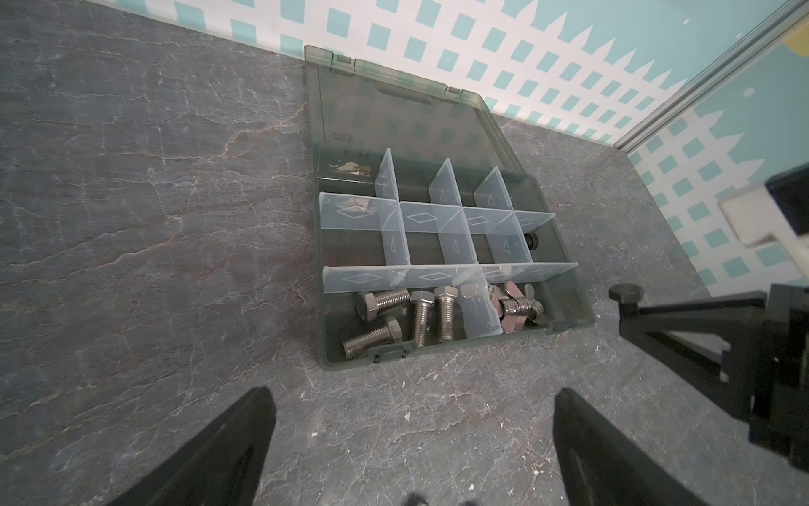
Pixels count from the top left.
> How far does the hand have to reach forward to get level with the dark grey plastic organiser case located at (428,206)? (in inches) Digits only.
8.3
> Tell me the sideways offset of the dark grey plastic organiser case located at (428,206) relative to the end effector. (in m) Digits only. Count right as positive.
0.022
